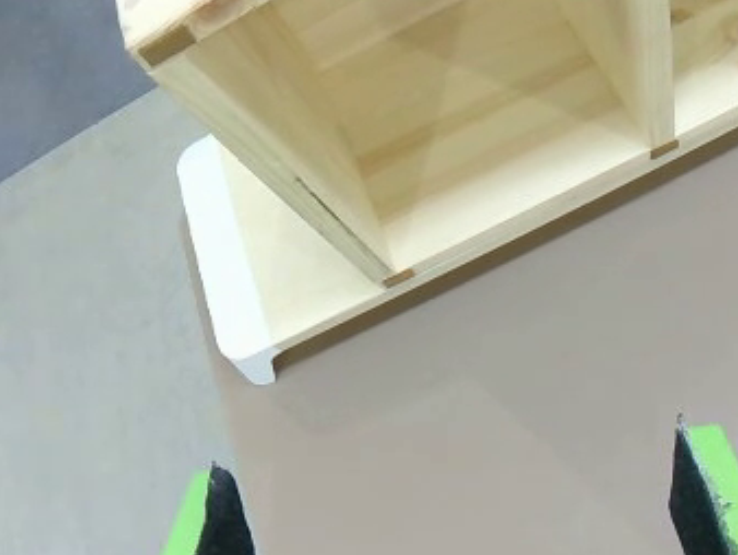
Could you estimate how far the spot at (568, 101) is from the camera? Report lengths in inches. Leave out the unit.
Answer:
19.8
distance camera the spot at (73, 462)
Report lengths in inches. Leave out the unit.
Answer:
63.2
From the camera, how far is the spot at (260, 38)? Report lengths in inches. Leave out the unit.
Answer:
16.5
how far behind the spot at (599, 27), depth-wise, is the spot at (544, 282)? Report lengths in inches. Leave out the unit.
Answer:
3.9
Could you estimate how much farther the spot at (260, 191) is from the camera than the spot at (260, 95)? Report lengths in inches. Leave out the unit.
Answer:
9.0
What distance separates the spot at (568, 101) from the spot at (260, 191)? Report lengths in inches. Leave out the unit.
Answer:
9.2
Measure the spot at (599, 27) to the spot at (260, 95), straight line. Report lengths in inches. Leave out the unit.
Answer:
8.5
